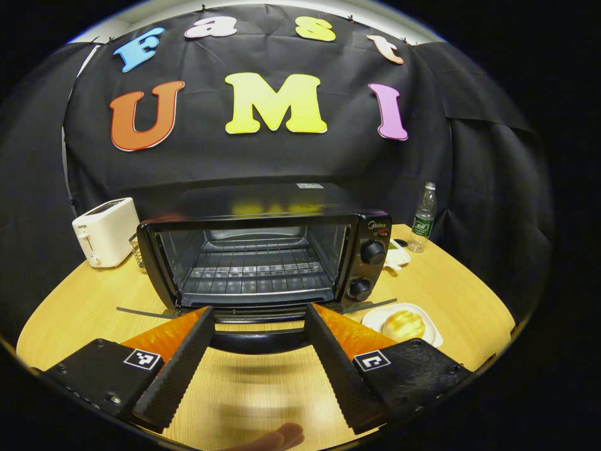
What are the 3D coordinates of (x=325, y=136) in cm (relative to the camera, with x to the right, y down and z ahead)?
(9.8, -34.2, 62.0)

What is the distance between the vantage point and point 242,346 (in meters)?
0.13

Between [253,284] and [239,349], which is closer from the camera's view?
[239,349]

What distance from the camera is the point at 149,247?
200mm

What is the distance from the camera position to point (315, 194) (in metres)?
0.34

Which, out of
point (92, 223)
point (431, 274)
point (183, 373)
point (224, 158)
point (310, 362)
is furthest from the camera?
point (224, 158)

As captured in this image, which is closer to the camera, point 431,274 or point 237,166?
point 431,274

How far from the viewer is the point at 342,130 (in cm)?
62.6

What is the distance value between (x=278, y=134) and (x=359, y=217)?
0.48 meters

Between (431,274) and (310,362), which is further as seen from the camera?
(431,274)

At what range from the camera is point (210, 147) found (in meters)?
0.54

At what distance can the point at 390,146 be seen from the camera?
677mm

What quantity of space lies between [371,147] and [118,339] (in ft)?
3.06

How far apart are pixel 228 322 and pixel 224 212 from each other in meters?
0.20

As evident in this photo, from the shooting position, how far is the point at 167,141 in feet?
1.61

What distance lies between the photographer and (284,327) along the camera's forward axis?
286mm

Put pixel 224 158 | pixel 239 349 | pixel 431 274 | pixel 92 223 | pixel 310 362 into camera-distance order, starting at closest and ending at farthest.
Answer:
1. pixel 239 349
2. pixel 310 362
3. pixel 92 223
4. pixel 431 274
5. pixel 224 158

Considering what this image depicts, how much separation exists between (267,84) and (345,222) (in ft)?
2.04

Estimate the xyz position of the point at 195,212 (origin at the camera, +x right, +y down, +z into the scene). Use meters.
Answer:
(-0.135, -0.020, 0.232)

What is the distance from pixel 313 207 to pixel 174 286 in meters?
0.24

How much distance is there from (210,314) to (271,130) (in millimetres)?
615

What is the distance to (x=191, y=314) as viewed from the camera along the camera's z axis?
11.3 centimetres

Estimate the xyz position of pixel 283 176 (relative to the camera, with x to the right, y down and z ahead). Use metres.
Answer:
(-0.052, -0.180, 0.626)
